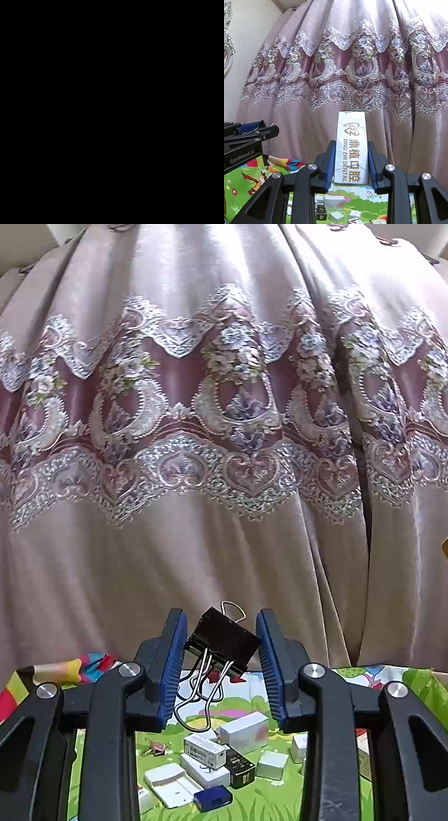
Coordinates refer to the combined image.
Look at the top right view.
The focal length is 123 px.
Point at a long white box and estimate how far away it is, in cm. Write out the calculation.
Pixel: (351, 147)
Opposite edges: (335, 148), (367, 148)
Span in pixels = 367 − 335 = 32 px
Physical span ≈ 2.9 cm
Distance = focal length × physical span ÷ span in pixels = 123 × 2.9 ÷ 32 = 11.1 cm
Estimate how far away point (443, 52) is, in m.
0.510
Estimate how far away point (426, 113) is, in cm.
48.3
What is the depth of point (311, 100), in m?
0.692
